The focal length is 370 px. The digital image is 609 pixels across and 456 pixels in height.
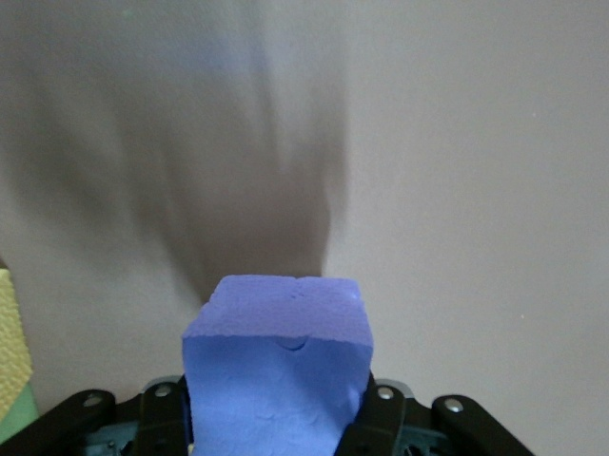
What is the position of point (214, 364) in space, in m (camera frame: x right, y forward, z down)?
(-0.028, 0.112, 0.040)

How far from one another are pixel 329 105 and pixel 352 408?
12.2cm

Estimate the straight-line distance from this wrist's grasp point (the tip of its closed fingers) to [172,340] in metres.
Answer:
0.067

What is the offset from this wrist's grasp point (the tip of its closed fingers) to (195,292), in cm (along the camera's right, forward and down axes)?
(-4.6, 2.1, -3.2)

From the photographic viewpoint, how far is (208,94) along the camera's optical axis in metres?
0.152

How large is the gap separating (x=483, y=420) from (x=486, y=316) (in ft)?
0.479

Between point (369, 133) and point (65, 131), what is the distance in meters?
0.129

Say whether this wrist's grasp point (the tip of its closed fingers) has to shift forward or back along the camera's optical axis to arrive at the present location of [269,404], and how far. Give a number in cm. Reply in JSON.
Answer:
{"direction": "back", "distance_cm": 4.9}

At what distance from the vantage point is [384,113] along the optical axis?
17.0cm

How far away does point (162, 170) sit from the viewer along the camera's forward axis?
0.525ft

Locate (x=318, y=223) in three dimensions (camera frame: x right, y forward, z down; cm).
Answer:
(0.5, 18.4, -0.4)

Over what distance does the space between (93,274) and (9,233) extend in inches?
1.44

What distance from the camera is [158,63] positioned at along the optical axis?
5.68 inches

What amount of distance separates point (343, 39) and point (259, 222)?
0.089 meters

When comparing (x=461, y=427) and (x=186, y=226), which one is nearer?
(x=461, y=427)

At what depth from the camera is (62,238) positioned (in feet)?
0.532

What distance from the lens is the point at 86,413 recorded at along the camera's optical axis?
0.334ft

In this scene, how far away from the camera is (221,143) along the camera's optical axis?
161mm

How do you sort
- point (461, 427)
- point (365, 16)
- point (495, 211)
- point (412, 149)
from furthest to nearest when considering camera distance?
1. point (495, 211)
2. point (412, 149)
3. point (365, 16)
4. point (461, 427)

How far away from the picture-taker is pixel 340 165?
17.5 cm

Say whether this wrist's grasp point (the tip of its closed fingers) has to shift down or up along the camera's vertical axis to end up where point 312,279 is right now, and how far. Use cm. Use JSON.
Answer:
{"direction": "up", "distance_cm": 4.1}

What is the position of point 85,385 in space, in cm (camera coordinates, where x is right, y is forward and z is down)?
(-11.7, 19.3, 8.1)

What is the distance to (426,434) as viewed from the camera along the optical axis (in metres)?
0.103

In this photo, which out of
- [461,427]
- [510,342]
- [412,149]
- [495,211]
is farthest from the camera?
[510,342]

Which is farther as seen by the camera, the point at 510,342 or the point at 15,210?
the point at 510,342

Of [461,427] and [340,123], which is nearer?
[461,427]

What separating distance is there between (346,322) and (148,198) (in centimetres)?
10.3
